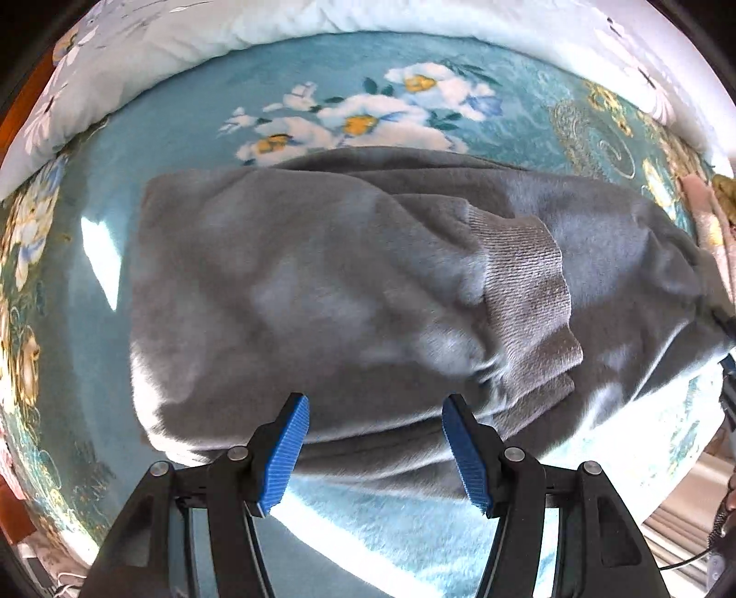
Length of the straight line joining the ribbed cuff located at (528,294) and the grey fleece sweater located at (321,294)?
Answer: 112 millimetres
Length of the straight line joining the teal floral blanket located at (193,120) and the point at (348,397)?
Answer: 289 millimetres
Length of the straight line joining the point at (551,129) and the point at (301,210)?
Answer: 297 millimetres
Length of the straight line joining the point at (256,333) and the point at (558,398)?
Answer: 186 millimetres
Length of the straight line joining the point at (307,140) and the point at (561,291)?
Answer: 217 millimetres
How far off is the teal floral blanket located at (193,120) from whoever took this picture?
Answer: 184 millimetres
